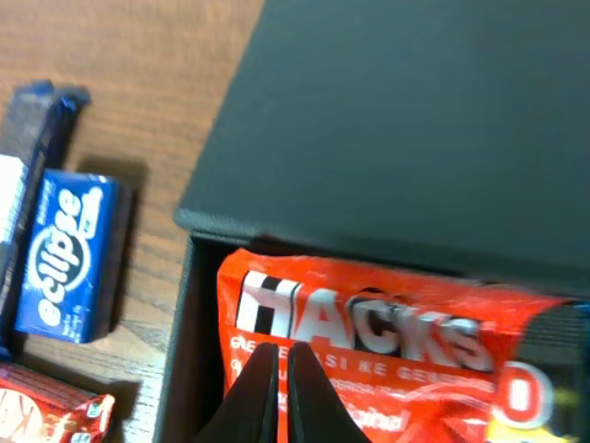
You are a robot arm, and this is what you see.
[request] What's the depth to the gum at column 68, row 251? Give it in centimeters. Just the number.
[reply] 18.0
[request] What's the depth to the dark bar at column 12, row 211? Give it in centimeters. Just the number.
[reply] 18.9
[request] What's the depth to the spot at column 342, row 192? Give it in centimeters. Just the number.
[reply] 11.5
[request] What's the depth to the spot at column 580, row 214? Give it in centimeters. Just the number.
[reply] 11.0
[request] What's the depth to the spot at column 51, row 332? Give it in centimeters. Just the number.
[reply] 17.7
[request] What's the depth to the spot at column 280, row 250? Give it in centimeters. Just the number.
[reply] 11.4
